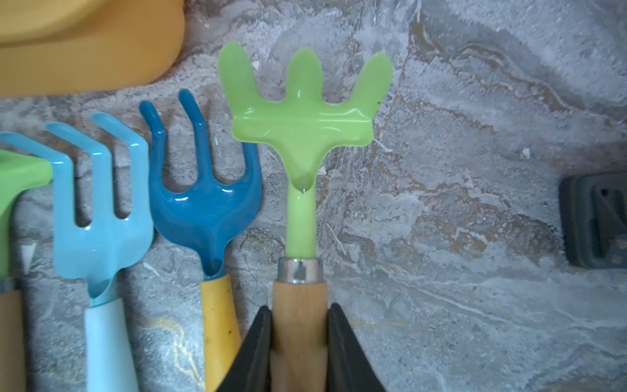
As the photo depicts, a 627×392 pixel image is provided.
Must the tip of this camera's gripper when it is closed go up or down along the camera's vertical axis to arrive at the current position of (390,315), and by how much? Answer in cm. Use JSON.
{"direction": "down", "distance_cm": 2.6}

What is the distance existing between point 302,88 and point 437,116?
109 millimetres

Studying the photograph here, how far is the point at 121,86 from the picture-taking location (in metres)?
0.150

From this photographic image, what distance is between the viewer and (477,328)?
0.146 m

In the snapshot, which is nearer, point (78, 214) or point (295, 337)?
point (295, 337)

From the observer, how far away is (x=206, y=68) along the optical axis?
0.532ft

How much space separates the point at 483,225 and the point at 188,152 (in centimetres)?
21.4

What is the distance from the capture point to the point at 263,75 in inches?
6.38

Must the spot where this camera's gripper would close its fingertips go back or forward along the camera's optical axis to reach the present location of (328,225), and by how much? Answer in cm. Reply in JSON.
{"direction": "forward", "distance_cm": 5.8}

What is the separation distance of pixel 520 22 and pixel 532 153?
0.095 m

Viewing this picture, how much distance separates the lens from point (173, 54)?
15.0 centimetres

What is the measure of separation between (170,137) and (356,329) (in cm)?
18.0

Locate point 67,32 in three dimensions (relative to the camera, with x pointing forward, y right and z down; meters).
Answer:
(0.099, -0.105, -0.068)

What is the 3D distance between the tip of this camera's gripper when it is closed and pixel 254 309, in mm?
66

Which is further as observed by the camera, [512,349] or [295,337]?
[512,349]

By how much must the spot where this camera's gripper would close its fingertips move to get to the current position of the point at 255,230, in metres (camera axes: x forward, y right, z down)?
(0.058, -0.032, -0.027)

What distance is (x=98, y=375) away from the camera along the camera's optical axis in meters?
0.126

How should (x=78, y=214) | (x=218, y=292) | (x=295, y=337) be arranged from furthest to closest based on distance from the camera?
(x=78, y=214) → (x=218, y=292) → (x=295, y=337)

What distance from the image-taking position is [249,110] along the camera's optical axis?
11.8cm

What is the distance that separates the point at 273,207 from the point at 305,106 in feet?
0.227

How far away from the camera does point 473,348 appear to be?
0.475ft

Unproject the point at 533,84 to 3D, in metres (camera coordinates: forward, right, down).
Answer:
(0.162, 0.173, -0.075)

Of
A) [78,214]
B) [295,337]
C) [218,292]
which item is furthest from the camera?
[78,214]

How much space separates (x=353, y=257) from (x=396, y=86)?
0.121 metres

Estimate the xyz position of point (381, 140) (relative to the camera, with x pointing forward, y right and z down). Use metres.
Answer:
(0.158, 0.058, -0.035)

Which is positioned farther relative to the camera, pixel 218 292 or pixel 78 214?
pixel 78 214

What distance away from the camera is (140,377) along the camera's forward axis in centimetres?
14.4
